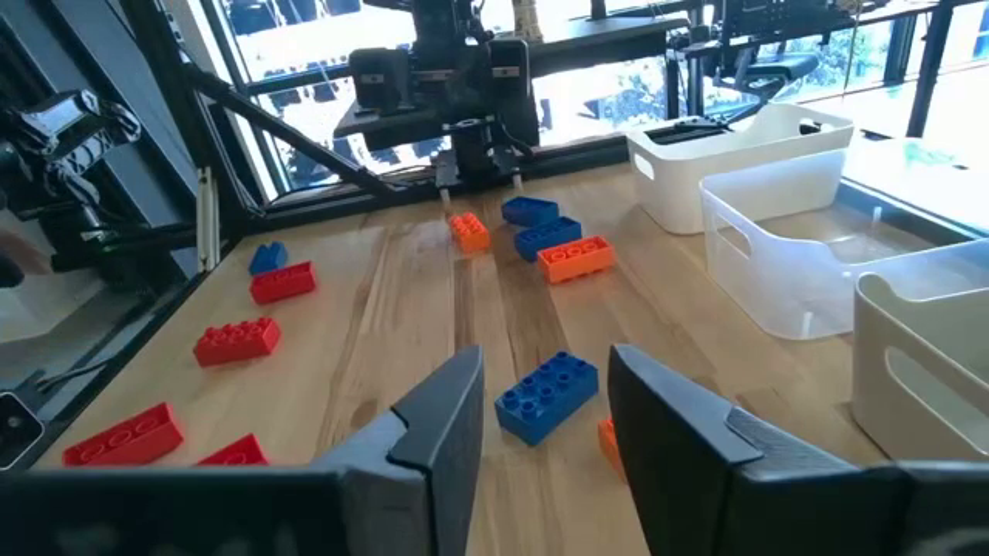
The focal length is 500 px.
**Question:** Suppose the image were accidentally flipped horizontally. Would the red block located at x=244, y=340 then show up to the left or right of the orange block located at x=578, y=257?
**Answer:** right

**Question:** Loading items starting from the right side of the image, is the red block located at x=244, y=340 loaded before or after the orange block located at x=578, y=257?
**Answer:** after

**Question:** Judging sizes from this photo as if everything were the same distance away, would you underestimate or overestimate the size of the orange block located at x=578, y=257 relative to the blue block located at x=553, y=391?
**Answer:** underestimate

